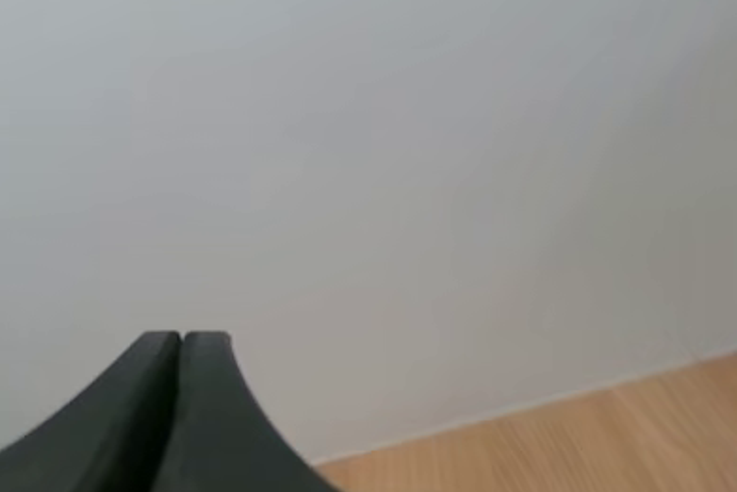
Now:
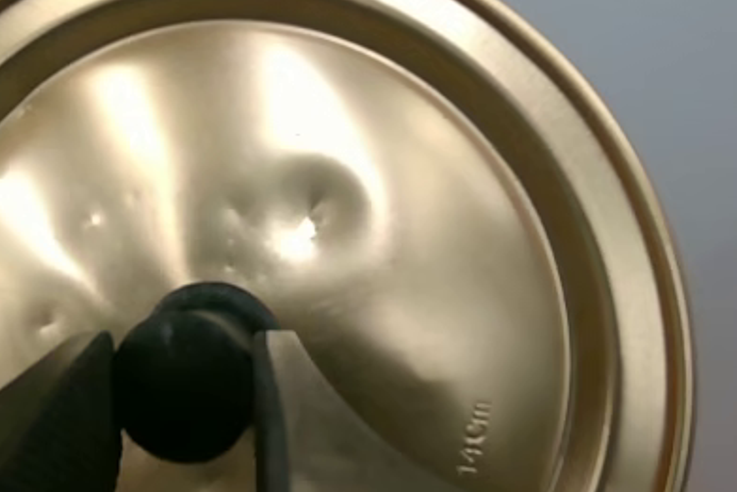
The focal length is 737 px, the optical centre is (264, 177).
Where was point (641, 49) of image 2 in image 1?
out of view
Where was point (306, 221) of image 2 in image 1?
out of view
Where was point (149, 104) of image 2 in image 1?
out of view
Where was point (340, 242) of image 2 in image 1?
out of view
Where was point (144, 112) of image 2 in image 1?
out of view
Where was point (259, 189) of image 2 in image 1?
out of view
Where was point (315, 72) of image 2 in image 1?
out of view
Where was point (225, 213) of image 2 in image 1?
out of view
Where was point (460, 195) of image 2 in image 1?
out of view
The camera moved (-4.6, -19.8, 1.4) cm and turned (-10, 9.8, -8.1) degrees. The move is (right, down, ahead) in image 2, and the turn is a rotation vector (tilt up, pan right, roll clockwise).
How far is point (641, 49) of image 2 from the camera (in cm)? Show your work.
Match in image 1: out of view, so can't triangulate
Depth by eye ~ 37.6 cm
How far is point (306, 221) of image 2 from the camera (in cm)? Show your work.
Match in image 1: out of view, so can't triangulate
Depth by eye ~ 16.3 cm
